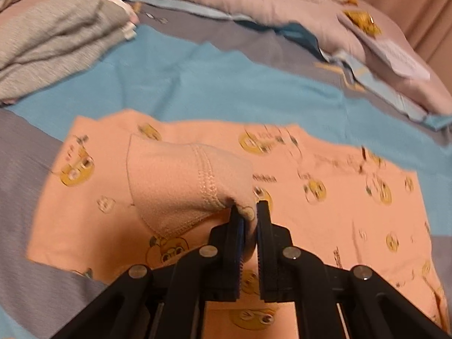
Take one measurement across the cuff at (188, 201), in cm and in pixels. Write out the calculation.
Physical size ≈ 5.2 cm
Edge pixels: (184, 233), (197, 143)
Apparent size = sqrt((197 - 184)^2 + (233 - 143)^2) = 91 px
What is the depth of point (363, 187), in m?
0.247
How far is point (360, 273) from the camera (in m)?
0.061
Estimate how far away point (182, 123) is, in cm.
21.7
